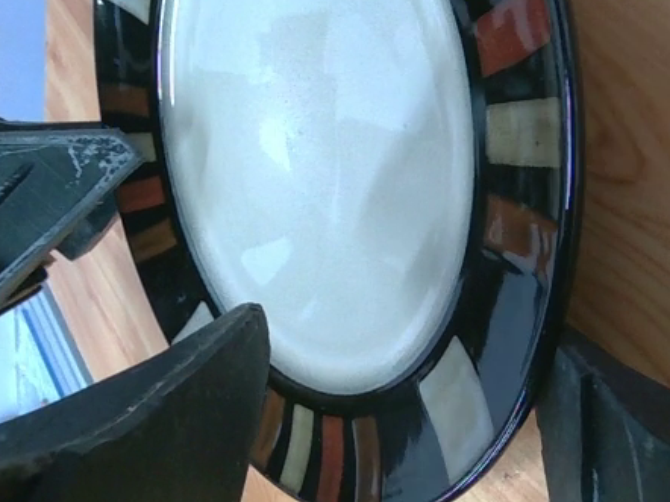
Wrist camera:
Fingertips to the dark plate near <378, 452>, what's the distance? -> ~2.0 inches
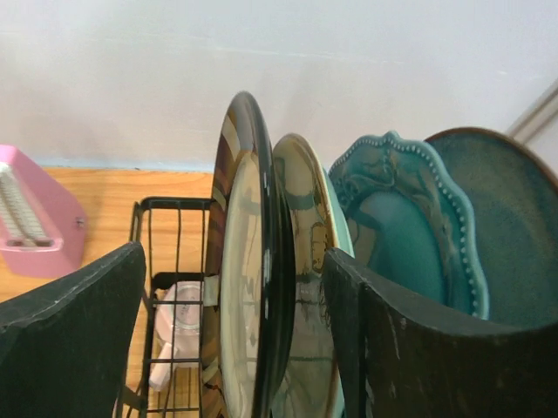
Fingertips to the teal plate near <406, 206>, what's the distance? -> ~5.1 inches
